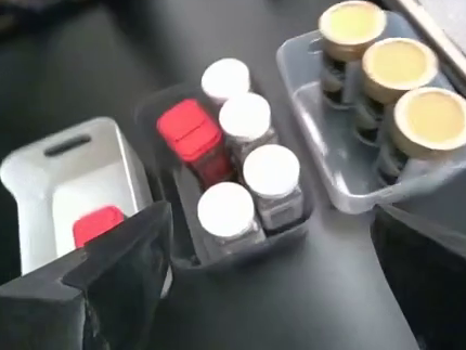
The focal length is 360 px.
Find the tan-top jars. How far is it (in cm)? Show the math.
Position in the image: (399, 67)
Endpoints: (355, 114), (420, 42)
Size in pixels = √((420 - 355)² + (114 - 42)²) = 97 px
Actual size ≈ 8.7 cm
Distance from the camera = focal length × actual size / size in pixels = 360 × 8.7 / 97 = 32.3 cm
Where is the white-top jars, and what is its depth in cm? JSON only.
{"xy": [247, 117], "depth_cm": 32.5}
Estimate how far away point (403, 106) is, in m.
0.30
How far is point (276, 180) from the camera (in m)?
0.29
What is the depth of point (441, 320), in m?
0.08
